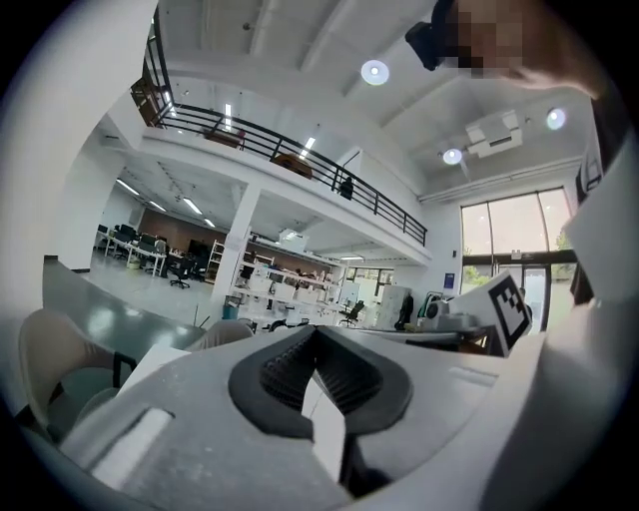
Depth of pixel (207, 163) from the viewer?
1.84 m
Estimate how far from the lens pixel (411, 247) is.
3.82 m
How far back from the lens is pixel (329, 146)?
4.91 m
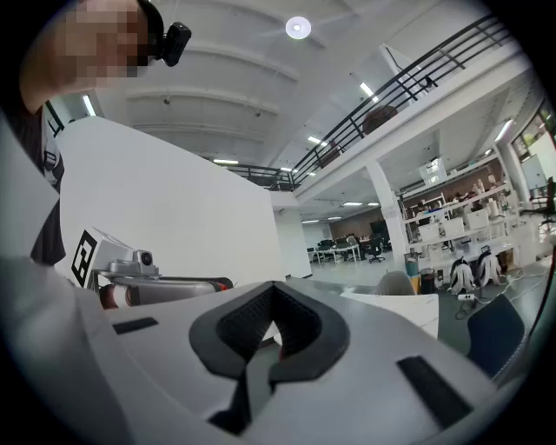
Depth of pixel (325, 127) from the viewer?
5.24 m
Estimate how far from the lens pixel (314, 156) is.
3.51 m
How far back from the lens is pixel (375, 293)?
0.92 m
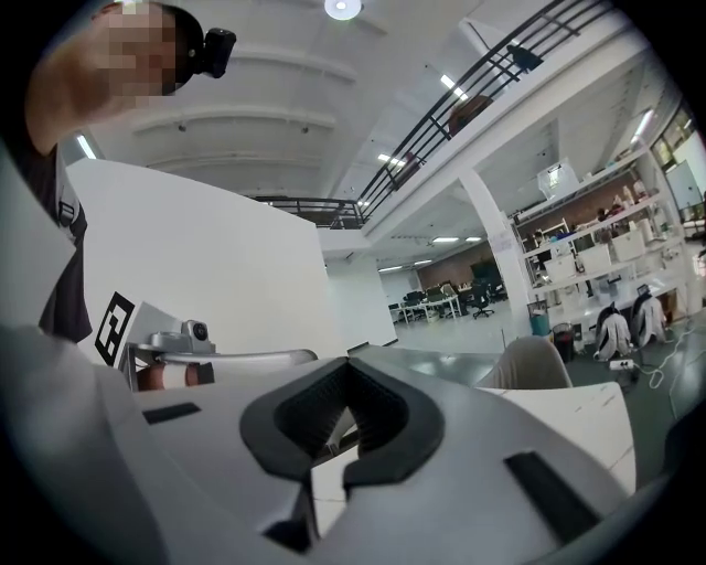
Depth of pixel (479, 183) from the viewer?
1.57 m
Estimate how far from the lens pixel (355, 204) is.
3.96 m
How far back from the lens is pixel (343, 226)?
3.93 m
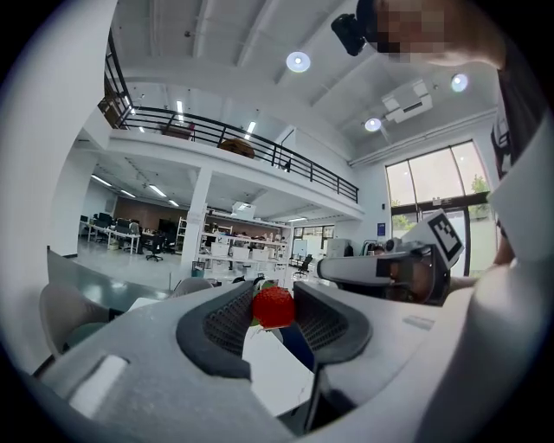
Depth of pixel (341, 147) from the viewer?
4.71 m
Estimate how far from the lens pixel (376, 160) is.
4.35 m
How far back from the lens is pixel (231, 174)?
2.46 m
